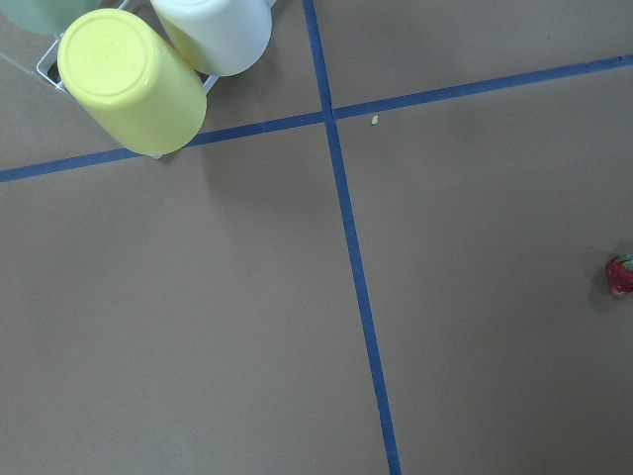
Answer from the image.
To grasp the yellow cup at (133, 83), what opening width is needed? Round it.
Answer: 6 centimeters.
